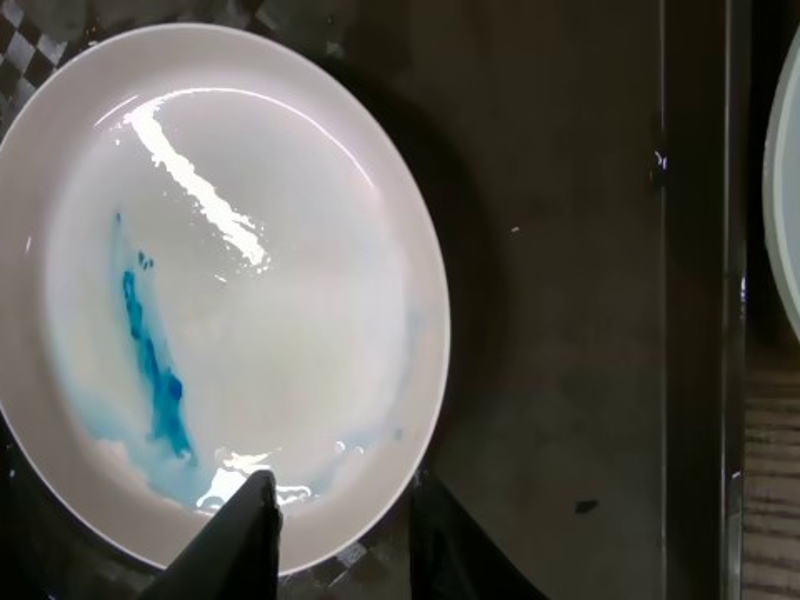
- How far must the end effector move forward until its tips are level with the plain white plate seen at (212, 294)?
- Around 104 millimeters forward.
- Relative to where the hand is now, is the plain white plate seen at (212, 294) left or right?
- Going by the photo, left.
